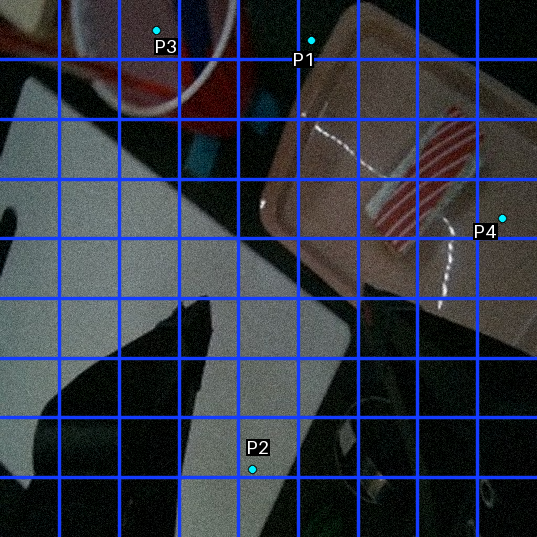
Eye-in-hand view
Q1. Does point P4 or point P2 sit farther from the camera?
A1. point P2

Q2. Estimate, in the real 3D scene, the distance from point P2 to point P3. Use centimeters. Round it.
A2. ~27 cm

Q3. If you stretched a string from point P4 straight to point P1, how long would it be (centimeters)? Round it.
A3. ~18 cm

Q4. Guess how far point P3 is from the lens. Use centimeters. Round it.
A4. ~23 cm

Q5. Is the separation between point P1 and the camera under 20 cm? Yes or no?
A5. no

